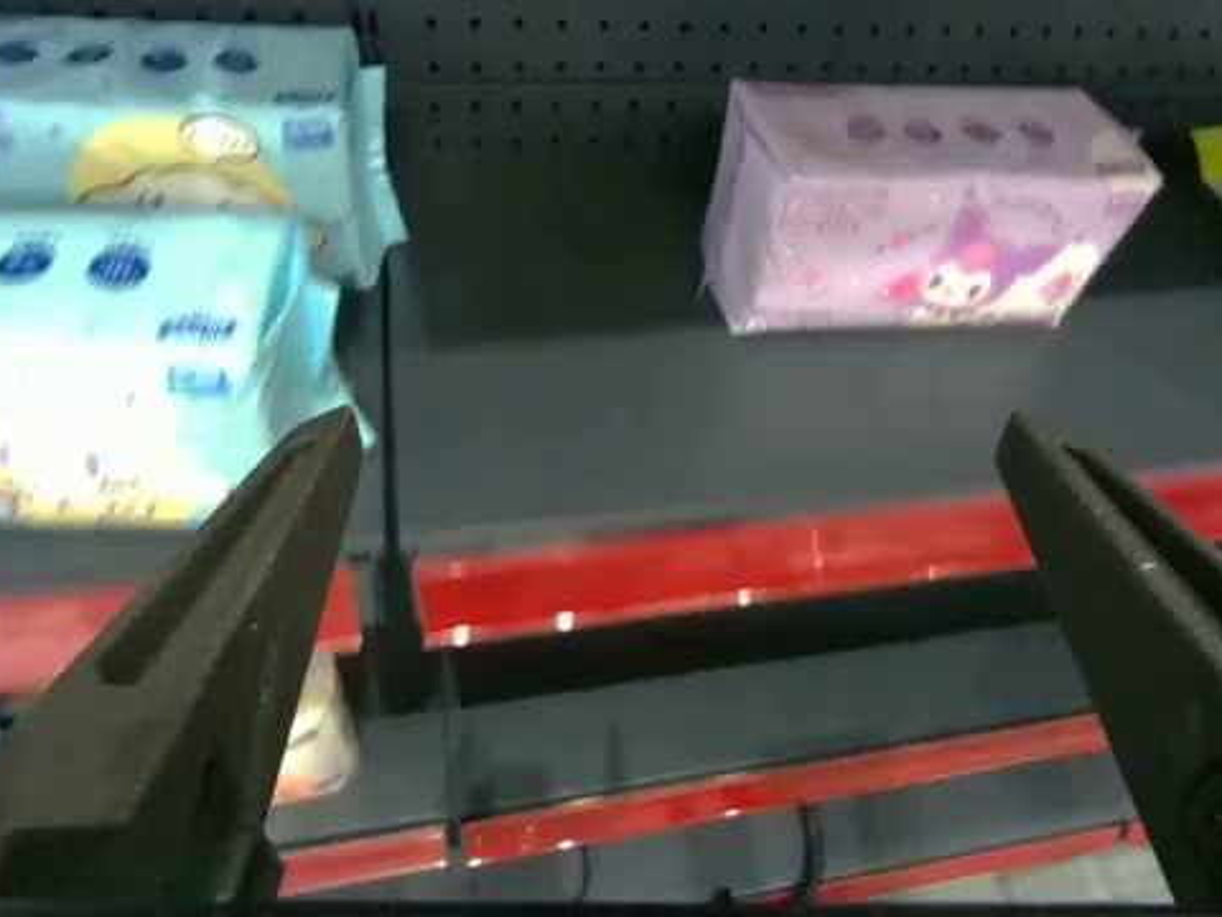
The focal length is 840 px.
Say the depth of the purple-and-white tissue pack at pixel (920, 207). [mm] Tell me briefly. The purple-and-white tissue pack at pixel (920, 207) is at a depth of 402 millimeters.
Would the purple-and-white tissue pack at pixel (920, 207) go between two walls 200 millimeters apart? yes
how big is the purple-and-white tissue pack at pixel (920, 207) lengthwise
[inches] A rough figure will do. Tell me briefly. Taking its longest dimension, the purple-and-white tissue pack at pixel (920, 207) measures about 8 inches.
